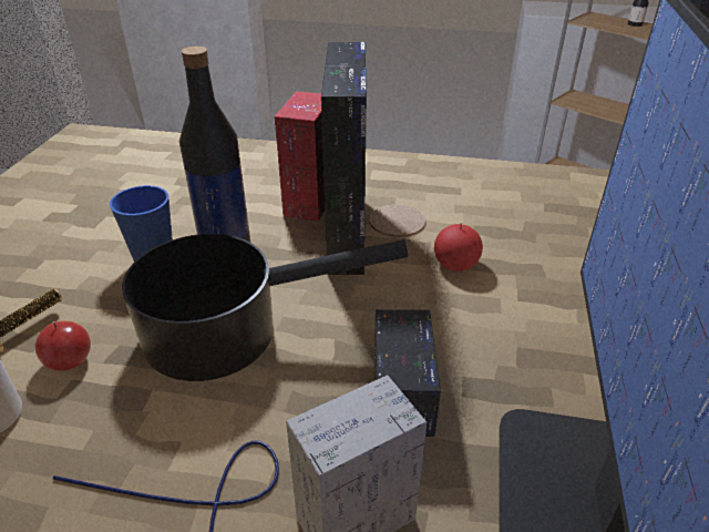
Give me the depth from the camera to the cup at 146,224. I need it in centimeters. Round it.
~80cm.

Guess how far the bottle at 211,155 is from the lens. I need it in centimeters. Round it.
~77cm.

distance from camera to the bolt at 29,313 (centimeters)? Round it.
~75cm.

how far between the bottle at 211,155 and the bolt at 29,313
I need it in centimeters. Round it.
~30cm.

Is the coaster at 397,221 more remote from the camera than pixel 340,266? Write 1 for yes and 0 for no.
1

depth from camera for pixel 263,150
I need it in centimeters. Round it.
~117cm.

